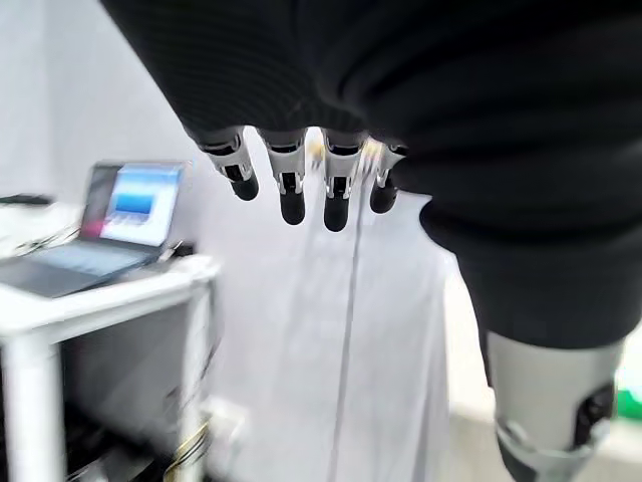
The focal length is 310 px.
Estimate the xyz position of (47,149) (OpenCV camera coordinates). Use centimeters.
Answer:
(-97.0, -38.0, 108.4)

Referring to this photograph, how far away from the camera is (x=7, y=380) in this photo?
540mm

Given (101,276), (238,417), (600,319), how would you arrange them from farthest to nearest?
(238,417)
(101,276)
(600,319)

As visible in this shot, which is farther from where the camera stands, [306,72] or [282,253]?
[282,253]

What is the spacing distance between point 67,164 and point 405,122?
1377 millimetres

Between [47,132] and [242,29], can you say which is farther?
[47,132]

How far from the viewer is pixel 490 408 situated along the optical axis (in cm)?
28.0

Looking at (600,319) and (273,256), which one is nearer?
(600,319)

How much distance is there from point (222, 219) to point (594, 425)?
91.2cm

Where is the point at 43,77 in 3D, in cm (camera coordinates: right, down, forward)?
(-95.6, -60.9, 104.4)

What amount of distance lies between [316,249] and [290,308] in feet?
0.579

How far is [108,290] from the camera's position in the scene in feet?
2.257

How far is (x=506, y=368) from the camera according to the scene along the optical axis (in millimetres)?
85

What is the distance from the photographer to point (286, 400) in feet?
2.792

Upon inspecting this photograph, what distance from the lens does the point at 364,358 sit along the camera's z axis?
0.774 m

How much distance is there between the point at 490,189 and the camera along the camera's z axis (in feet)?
0.187

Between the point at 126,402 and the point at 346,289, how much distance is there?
2.806ft

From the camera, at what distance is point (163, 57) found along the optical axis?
7.9 centimetres

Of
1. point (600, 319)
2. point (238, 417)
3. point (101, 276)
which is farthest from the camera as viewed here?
point (238, 417)

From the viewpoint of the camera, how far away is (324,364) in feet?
2.658

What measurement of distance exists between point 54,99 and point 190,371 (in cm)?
103.8

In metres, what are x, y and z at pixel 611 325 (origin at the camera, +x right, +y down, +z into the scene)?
(0.060, 0.014, 0.066)

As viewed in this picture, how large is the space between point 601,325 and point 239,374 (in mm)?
946
